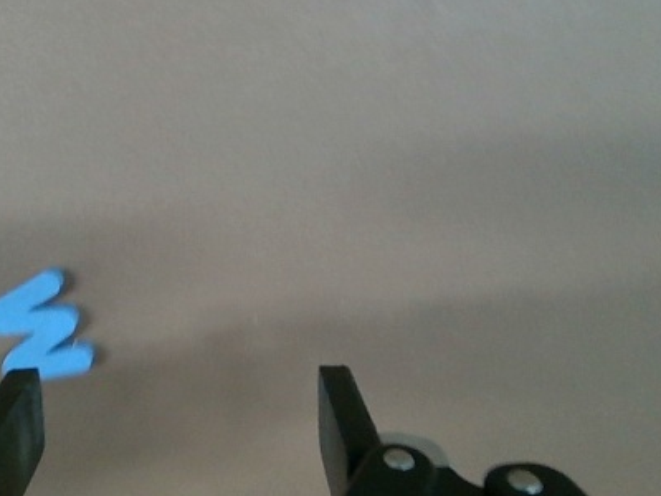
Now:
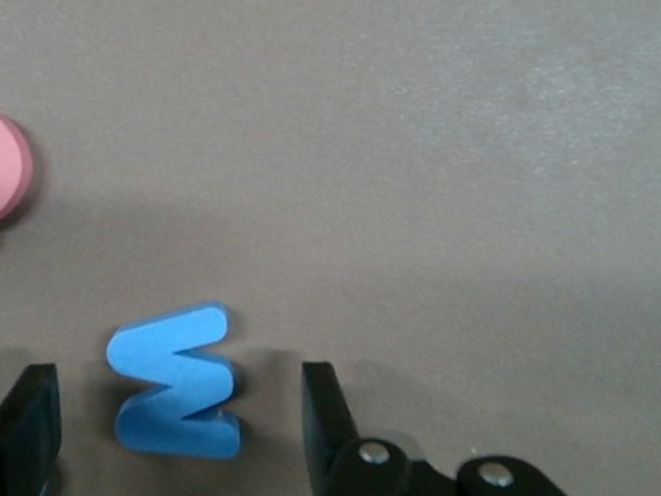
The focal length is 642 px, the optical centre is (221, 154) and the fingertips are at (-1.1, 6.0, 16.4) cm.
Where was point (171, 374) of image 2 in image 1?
[30, 325]
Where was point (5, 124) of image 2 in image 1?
out of view
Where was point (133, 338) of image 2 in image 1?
out of view
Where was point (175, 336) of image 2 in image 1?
[27, 298]
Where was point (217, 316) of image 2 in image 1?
[53, 277]
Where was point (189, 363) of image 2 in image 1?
[41, 314]
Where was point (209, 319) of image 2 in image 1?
[48, 281]
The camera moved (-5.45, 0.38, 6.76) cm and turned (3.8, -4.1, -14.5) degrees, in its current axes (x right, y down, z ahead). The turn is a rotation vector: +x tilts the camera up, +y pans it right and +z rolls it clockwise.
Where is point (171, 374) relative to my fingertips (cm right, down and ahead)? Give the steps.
In image 1: (30, 325)
Lens distortion: small
Corrected for the turn = (30, 325) rotated by (-3.8, 4.1, 14.5) degrees = (34, 319)
Shift in x = 34 - 171 = -137 px
Pixels from centre = 34 - 221 = -187 px
Depth = (focal length * move right - pixels from centre * move ahead) / shift = (642 * (-5.45) - (-187) * 6.76) / (-137) = (-3498.9 - (-1264.12)) / (-137) = -2234.78 / (-137) = 16.3 cm
Right of the camera = (x - centre x) * depth / focal length = (171 - 221) * 16.3 / 642 = -1.3 cm
Down from the camera = (y - centre y) * depth / focal length = (374 - 154) * 16.3 / 642 = 5.6 cm
From the fingertips = (right, down, depth) - fingertips = (-1.3, 5.6, 16.3) - (-1.1, 6.0, 16.4) = (-0.2, -0.4, -0.1) cm
If I closed now, would that point be between the fingertips? yes
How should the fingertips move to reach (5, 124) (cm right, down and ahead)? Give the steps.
In image 1: out of view, so can't triangulate
Depth: about 16.5 cm
Right of the camera = (x - centre x) * depth / focal length = (5 - 221) * 16.5 / 642 = -5.6 cm
Down from the camera = (y - centre y) * depth / focal length = (124 - 154) * 16.5 / 642 = -0.8 cm
From the fingertips = (right, down, depth) - fingertips = (-5.6, -0.8, 16.5) - (-1.1, 6.0, 16.4) = (-4.5, -6.8, 0.1) cm
If I closed now, would that point be between the fingertips? no
